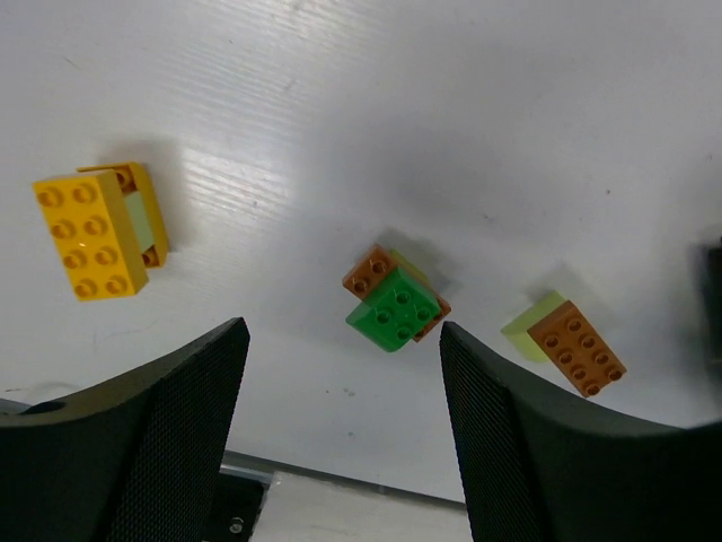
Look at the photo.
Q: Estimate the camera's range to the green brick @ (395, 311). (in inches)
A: 9.9
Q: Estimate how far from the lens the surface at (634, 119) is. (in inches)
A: 10.2
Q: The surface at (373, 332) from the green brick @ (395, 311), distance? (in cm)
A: 1.9
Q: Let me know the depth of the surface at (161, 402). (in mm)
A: 87
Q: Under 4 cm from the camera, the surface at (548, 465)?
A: Nope.
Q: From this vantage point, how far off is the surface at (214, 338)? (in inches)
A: 4.8
